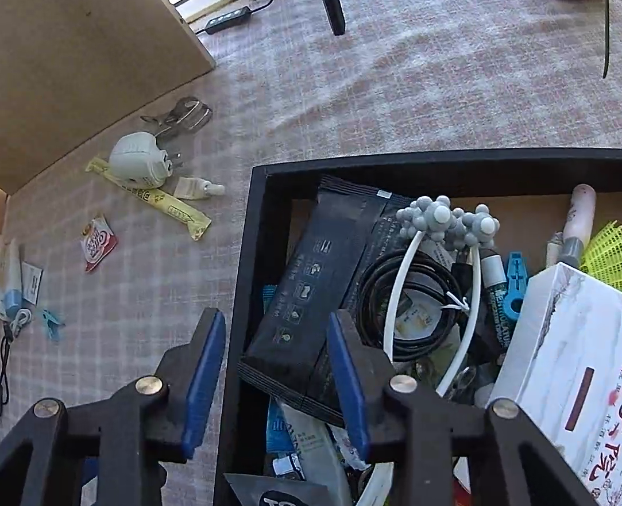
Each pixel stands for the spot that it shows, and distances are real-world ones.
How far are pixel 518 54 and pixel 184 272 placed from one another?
37.5 centimetres

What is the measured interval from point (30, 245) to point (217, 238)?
0.396 m

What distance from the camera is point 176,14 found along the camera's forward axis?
0.984 ft

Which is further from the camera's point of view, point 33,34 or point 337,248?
point 33,34

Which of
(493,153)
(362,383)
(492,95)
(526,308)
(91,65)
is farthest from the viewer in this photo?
(91,65)

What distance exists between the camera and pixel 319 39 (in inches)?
12.73

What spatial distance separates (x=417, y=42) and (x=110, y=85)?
369 millimetres

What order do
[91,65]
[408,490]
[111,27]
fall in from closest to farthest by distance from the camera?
[408,490], [111,27], [91,65]

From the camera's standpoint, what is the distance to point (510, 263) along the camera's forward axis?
0.677ft

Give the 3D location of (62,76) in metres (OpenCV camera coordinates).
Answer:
(-0.319, -0.225, 0.330)

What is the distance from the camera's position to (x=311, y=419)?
21.3cm

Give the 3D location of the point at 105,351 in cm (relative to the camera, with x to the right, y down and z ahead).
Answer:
(-22.1, 11.3, 33.0)

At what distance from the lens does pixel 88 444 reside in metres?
0.061

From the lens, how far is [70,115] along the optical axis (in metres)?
0.390

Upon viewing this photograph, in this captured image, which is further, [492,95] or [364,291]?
[492,95]

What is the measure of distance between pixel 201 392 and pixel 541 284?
0.556ft

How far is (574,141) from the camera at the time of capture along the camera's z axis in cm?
21.5

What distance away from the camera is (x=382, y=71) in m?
0.288

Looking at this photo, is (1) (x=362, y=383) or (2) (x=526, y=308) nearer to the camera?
(1) (x=362, y=383)

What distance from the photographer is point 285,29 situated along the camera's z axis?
345mm

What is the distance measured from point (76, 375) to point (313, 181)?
14.20 inches

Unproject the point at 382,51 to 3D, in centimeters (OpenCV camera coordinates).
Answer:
(7.3, -18.8, 29.1)

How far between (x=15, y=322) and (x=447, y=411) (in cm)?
58.7
